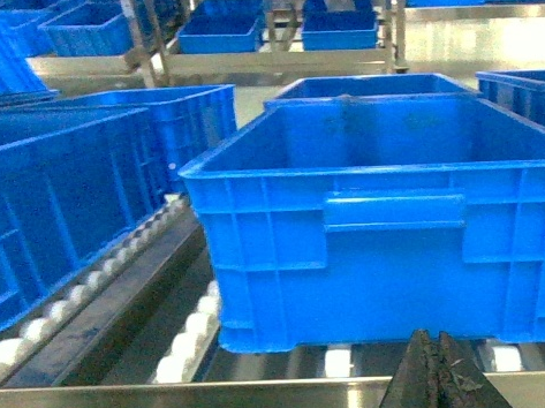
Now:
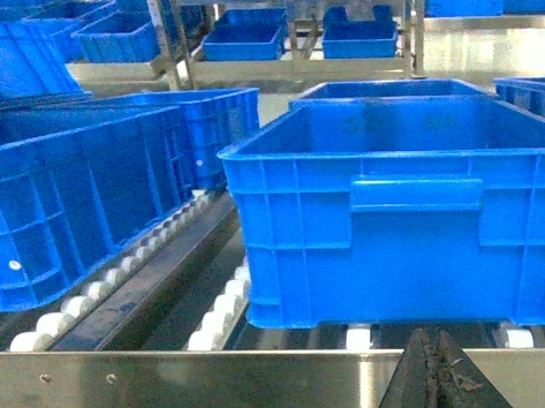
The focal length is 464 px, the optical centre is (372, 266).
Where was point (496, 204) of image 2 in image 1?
[480, 220]
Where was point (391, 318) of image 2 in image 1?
[372, 338]
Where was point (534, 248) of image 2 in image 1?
[520, 264]
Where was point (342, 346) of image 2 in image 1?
[321, 372]
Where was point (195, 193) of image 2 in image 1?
[168, 198]
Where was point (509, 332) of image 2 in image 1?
[496, 350]
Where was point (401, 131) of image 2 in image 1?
[382, 132]
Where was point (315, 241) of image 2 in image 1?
[288, 261]
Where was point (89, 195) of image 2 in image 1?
[49, 209]
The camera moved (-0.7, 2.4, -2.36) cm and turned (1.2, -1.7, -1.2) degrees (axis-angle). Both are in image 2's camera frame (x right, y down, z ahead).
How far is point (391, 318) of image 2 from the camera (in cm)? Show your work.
Match in image 1: (372, 338)
Lens distortion: small
Without the rotation = (372, 338) rotated by (-1.2, 1.7, 1.2) degrees = (384, 348)
Parallax in y = 348 − 318 = 30 px
Pixels from centre = 348 − 266 = 82 px
Depth = (focal length × move down − pixels from centre × move ahead) ÷ parallax = (464 × 2.4 − 82 × (-2.36)) ÷ 30 = (1113.6 − (-193.52)) ÷ 30 = 1307.12 ÷ 30 = 43.6 cm
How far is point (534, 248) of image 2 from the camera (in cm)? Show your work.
Match in image 1: (520, 264)
Lens distortion: small
Without the rotation = (520, 264) rotated by (-1.2, 1.7, 1.2) degrees = (535, 277)
Parallax in y = 277 − 248 = 29 px
Pixels from centre = 277 − 266 = 11 px
Depth = (focal length × move down − pixels from centre × move ahead) ÷ parallax = (464 × 2.4 − 11 × (-2.36)) ÷ 29 = (1113.6 − (-25.96)) ÷ 29 = 1139.56 ÷ 29 = 39.3 cm
